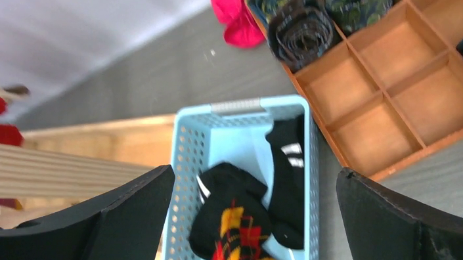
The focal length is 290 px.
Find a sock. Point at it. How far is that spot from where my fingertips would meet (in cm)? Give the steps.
Where the fingertips would meet: at (252, 172), depth: about 14.9 cm
Sock: at (223, 177), depth: about 40.8 cm
Forward = object depth - fingertip depth = 40.8 - 14.9 = 25.9 cm
Right of the fingertips: about -4.6 cm
Down from the fingertips: about 3.9 cm
Straight-line distance = sqrt(forward^2 + right^2 + down^2) = sqrt(25.9^2 + (-4.6)^2 + 3.9^2) = 26.6 cm
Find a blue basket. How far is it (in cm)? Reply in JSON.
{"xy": [221, 129], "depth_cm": 48.6}
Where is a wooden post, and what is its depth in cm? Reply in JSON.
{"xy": [24, 172], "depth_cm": 26.4}
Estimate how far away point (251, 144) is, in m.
0.454
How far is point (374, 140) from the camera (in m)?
0.374
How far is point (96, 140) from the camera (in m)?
0.630
